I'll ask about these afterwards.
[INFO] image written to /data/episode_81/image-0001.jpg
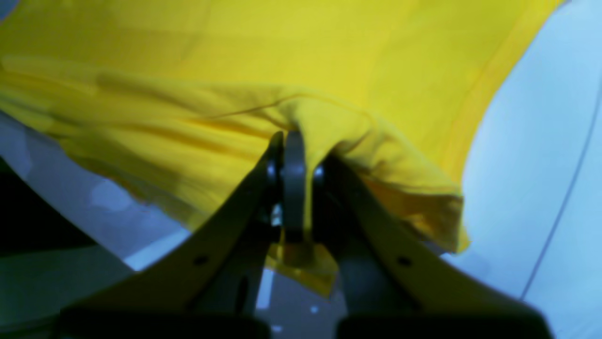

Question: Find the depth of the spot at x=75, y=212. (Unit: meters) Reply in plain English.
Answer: 0.282 m, roughly.

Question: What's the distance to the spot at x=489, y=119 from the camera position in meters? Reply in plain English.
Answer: Somewhere near 0.184 m.

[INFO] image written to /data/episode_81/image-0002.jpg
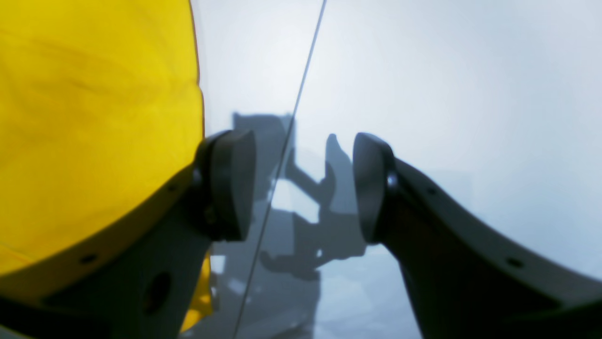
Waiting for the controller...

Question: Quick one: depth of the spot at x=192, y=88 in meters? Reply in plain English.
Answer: It's 0.144 m away.

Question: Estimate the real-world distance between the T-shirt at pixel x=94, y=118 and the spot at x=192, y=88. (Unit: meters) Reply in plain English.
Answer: That's roughly 0.059 m.

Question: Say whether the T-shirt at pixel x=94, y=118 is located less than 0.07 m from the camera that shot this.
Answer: no

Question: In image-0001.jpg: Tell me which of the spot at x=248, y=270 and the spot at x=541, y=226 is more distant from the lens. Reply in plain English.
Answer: It's the spot at x=541, y=226.

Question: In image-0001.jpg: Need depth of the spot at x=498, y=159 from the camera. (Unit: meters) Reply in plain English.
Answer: The depth is 0.180 m.

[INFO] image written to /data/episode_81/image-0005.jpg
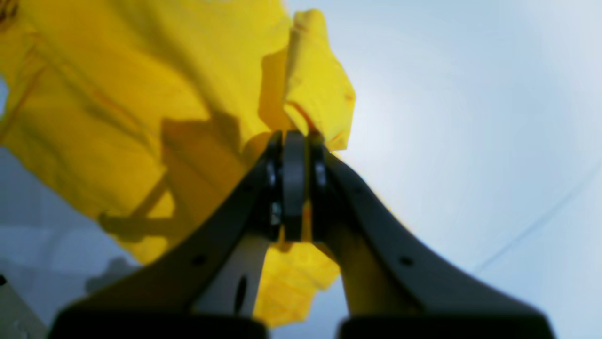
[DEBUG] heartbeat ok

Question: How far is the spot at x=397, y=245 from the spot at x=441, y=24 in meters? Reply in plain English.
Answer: Just about 0.214 m.

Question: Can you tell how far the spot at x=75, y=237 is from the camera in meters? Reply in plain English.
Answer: Looks like 0.194 m.

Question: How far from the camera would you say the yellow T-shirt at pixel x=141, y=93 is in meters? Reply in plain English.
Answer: I'd say 0.180 m.

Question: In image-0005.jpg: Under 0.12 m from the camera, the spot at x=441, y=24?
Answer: no

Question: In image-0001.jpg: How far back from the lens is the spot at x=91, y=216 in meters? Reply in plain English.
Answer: Somewhere near 0.275 m.

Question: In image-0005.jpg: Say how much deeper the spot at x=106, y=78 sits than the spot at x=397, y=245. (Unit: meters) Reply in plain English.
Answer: Just about 0.114 m.

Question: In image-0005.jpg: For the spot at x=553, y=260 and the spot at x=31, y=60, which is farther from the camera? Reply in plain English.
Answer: The more distant is the spot at x=553, y=260.

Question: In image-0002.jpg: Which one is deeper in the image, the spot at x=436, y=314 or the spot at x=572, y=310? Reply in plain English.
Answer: The spot at x=436, y=314 is the more distant one.

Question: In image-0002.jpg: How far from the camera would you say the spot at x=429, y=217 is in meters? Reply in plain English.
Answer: The camera is 0.066 m from the spot at x=429, y=217.

